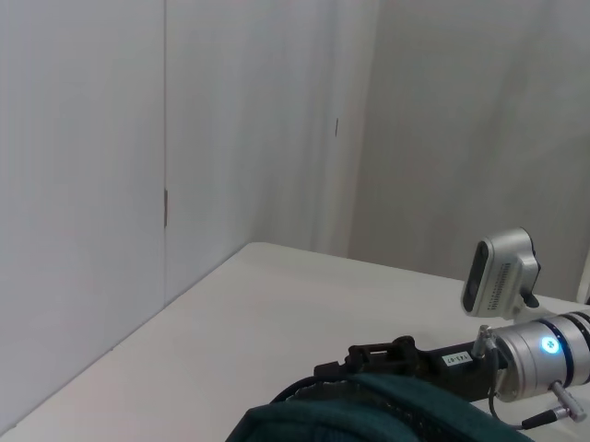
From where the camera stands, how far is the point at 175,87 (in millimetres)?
563

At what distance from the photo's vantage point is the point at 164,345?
0.585 m

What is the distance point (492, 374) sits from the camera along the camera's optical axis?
1.417 ft

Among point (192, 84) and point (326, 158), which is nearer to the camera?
point (192, 84)

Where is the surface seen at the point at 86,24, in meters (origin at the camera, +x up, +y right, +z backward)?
(0.151, -0.153, -0.429)

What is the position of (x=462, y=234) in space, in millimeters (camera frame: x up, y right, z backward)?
(-29, 456, -1485)

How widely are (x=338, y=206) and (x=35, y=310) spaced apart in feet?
3.209

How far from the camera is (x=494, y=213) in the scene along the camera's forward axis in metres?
1.452

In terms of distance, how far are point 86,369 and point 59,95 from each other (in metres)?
0.259

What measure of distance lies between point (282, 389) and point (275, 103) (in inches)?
17.30

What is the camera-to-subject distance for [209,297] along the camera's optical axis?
0.693 meters

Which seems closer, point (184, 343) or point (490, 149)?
point (184, 343)

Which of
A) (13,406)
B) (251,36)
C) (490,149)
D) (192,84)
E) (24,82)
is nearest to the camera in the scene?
(24,82)

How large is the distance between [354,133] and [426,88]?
217mm

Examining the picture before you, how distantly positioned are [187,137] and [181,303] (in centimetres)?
20.0

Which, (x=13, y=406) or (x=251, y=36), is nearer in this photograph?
(x=13, y=406)

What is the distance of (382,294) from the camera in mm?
763

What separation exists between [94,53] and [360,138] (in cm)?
106.1

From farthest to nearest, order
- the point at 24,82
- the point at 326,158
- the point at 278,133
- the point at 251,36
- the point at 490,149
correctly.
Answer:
the point at 490,149 > the point at 326,158 > the point at 278,133 > the point at 251,36 > the point at 24,82

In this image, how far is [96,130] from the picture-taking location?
46.4cm

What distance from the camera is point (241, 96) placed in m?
0.709

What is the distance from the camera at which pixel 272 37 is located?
766mm

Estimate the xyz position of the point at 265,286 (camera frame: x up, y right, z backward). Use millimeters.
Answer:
(-84, -31, -740)
